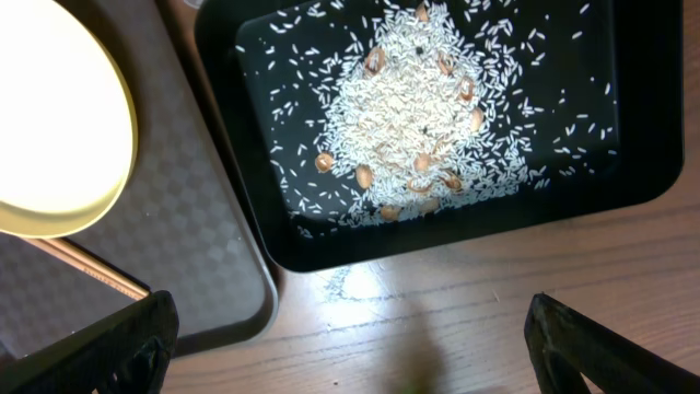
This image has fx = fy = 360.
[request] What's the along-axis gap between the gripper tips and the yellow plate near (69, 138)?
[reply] Around 19.5 cm.
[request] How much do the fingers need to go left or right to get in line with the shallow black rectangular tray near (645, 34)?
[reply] Right by 18.1 cm.
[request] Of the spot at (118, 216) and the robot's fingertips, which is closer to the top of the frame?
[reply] The spot at (118, 216).
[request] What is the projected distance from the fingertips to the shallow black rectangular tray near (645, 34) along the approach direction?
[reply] Around 16.5 cm.
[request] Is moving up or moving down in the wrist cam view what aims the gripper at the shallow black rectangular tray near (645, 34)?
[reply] Up.
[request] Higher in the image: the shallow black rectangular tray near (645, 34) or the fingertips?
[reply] The shallow black rectangular tray near (645, 34).
